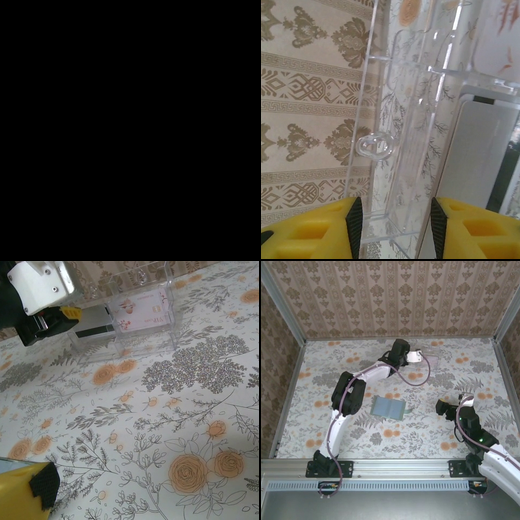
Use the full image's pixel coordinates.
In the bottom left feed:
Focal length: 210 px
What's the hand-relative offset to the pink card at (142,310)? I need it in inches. Left by 1.0 inches, then up by 1.8 inches, then forward by 11.2 inches.
